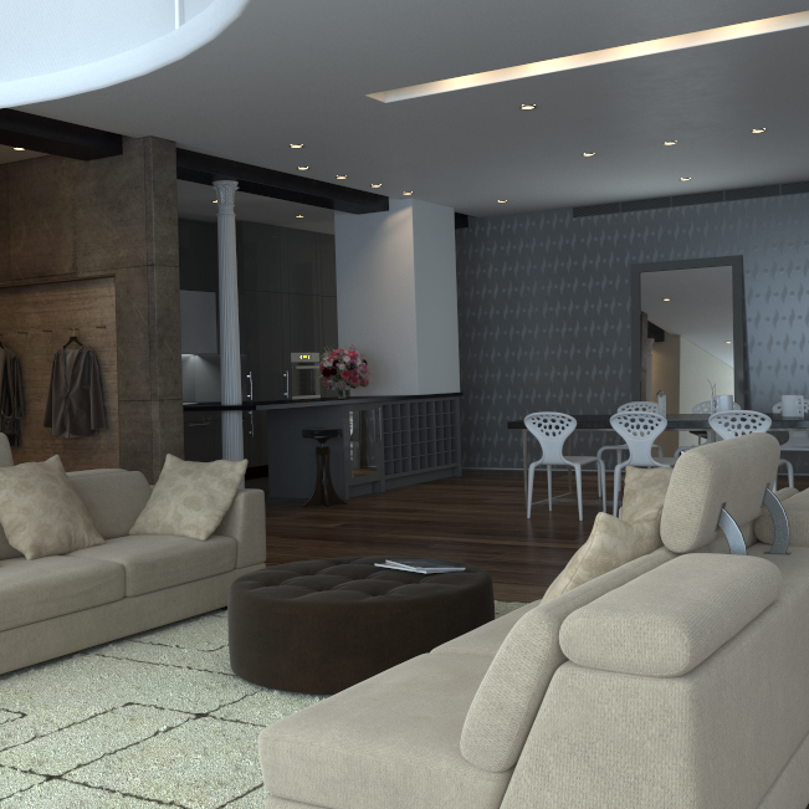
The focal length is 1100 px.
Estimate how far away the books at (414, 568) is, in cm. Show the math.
Edges: (373, 564), (464, 571)
Real size: about 37.0 cm
Apparent size = sqrt((464 - 373)^2 + (571 - 564)^2) = 91 px
Depth = focal length * real size / apparent size = 1100 * 37.0 / 91 = 447.3 cm
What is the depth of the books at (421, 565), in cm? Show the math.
Edges: (377, 565), (463, 565)
Real size: about 35.2 cm
Apparent size = 463 - 377 = 86 px
Depth = focal length * real size / apparent size = 1100 * 35.2 / 86 = 450.2 cm
